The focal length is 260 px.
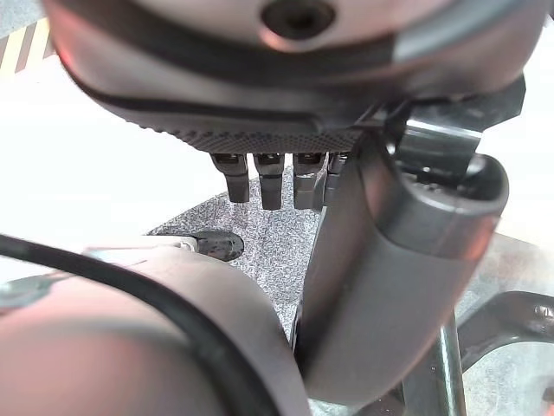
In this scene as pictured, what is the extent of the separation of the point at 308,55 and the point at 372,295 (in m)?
0.054

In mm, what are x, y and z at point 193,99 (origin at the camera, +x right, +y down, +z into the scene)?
(-20, -26, 55)

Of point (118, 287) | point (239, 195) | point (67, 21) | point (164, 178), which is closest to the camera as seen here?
point (67, 21)

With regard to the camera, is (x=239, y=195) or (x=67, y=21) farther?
(x=239, y=195)

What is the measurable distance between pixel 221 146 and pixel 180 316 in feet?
0.161

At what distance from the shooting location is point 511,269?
604mm

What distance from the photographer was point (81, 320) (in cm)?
6.0

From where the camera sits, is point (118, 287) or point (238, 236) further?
point (238, 236)

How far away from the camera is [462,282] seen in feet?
0.201

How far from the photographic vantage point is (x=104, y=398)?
50 millimetres

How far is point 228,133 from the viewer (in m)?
0.069

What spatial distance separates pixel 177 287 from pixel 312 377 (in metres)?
0.054

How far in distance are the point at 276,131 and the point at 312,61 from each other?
19 millimetres

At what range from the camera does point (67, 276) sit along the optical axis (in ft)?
0.354

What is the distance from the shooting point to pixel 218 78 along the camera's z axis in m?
0.051

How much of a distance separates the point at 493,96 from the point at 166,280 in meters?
0.087

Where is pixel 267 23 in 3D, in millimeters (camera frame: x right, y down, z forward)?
(-4, -34, 44)

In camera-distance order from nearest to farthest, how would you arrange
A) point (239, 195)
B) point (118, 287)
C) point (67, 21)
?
1. point (67, 21)
2. point (118, 287)
3. point (239, 195)

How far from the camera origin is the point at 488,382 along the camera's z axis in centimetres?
64.4

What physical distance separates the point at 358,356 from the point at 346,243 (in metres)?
0.035

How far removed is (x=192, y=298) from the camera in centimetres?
6.6

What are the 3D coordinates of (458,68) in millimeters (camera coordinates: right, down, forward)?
(32, -28, 48)

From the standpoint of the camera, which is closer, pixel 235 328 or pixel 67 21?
pixel 67 21
